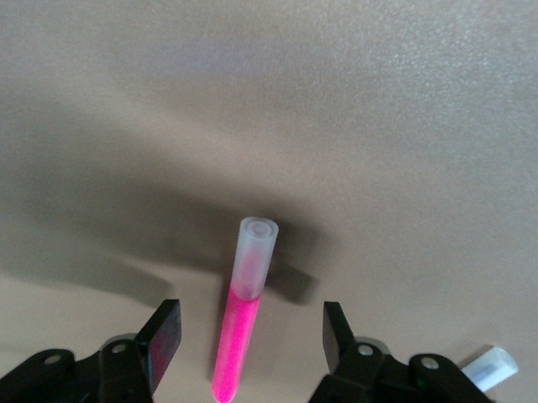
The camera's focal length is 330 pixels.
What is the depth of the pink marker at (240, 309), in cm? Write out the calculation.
Physical size ≈ 1.5 cm
Endpoints: (225, 307), (256, 313)
Apparent size = √((256 - 225)² + (313 - 307)²) = 32 px
Distance from the camera = focal length × physical size / apparent size = 330 × 1.5 / 32 = 15.5 cm
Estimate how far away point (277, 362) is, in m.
0.19
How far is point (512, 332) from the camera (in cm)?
18.5
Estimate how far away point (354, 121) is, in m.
0.11
